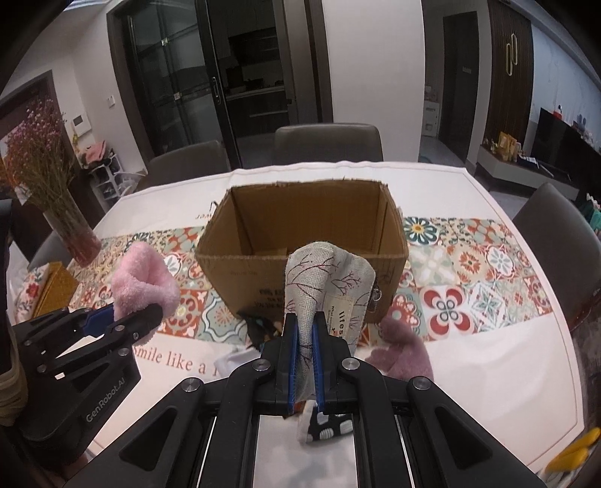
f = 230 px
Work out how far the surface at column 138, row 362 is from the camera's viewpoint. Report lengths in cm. 30.7cm
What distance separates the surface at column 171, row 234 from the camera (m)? 0.547m
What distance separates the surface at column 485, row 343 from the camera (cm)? 27.0cm
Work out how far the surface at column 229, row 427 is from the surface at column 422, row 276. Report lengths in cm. 40.3cm
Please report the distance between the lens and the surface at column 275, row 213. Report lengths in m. 0.371m
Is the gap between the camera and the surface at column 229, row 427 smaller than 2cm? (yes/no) No
